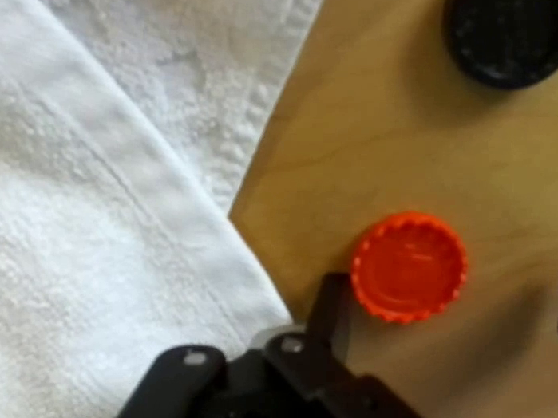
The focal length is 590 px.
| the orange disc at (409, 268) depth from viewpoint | 16 centimeters |
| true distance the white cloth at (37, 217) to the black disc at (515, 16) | 11 centimeters |
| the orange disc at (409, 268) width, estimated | 3 centimeters |
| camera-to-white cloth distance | 13 centimeters |
